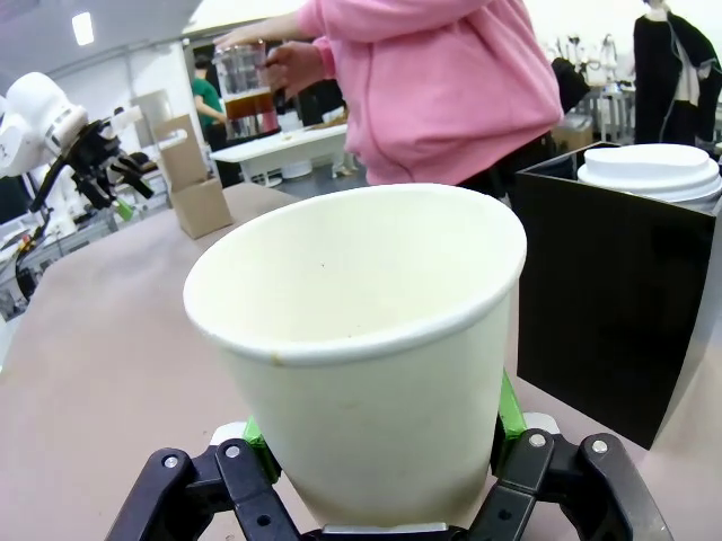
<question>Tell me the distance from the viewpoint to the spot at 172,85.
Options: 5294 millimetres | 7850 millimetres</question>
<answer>5294 millimetres</answer>
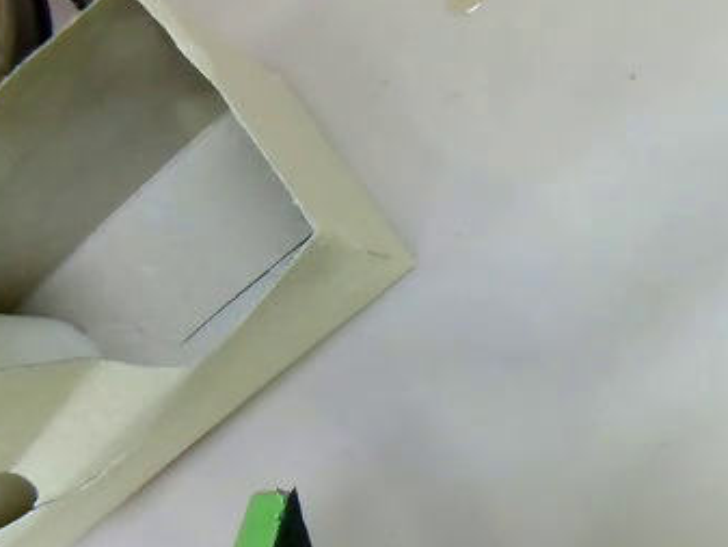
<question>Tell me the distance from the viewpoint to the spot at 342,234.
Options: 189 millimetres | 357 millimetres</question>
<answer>189 millimetres</answer>
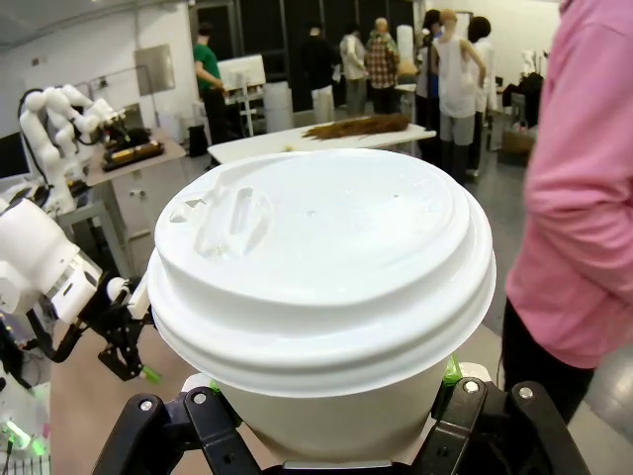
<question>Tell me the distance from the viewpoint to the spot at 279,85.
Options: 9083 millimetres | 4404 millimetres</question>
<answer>4404 millimetres</answer>
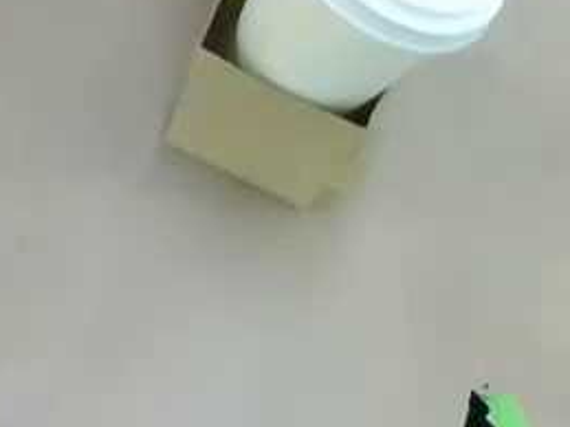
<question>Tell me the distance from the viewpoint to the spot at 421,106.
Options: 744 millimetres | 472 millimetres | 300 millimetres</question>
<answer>472 millimetres</answer>
